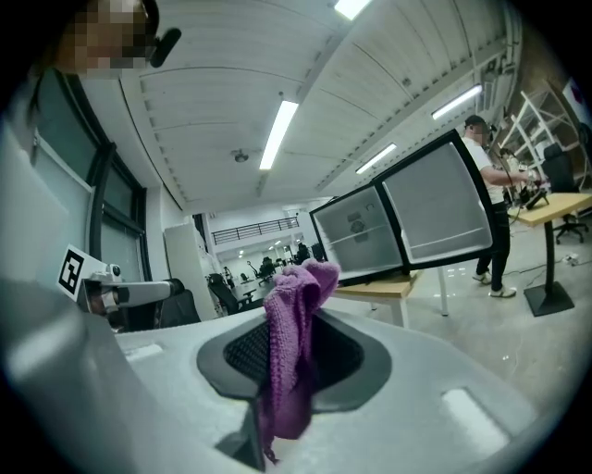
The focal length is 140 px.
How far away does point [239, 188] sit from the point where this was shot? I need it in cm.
295.7 cm
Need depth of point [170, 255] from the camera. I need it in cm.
144.9 cm
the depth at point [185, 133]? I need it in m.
1.275 m
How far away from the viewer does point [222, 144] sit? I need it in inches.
68.0 in
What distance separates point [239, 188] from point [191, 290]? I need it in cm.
233.6 cm
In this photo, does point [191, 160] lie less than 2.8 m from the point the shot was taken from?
Yes
